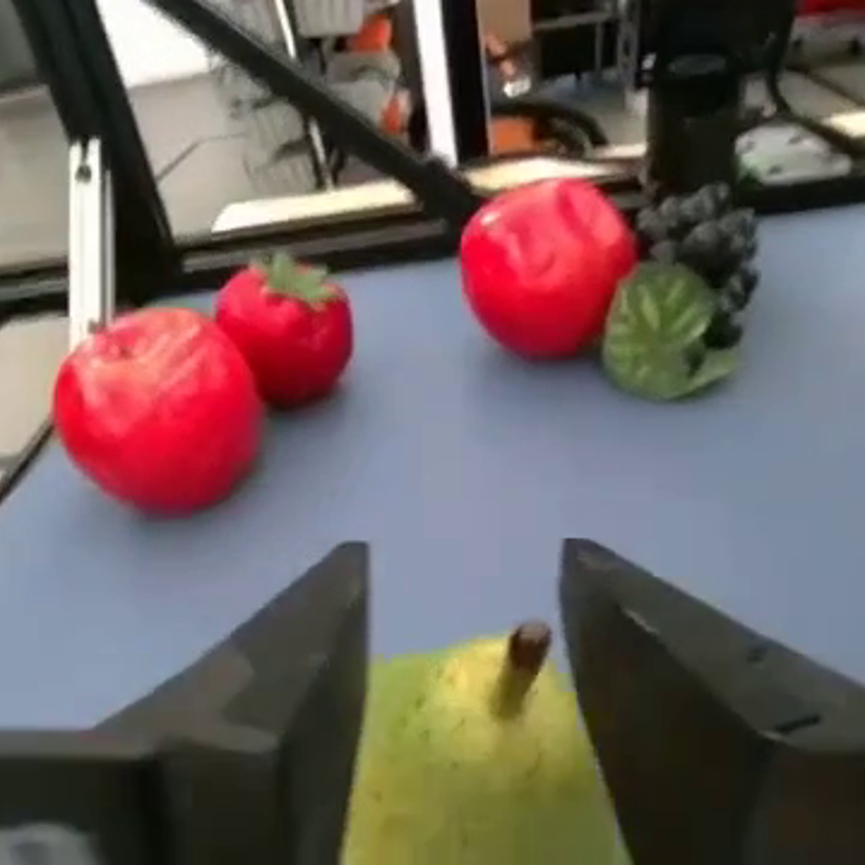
> If pixel size alone were used to judge real size, would that method underestimate or overestimate the pear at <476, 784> relative to the red fruit at <157, 404>?
overestimate
> In a mirror-image copy of the picture, is the pear farther right than the red fruit at <157, 404>?
no
> Ranking the objects by how close they appear to the image's bottom edge, closest first, does the red fruit at <157, 404> rank above the pear?
no
> Looking from the camera, on which side of the red fruit at <157, 404> would you fail to find the pear, right or left?
left
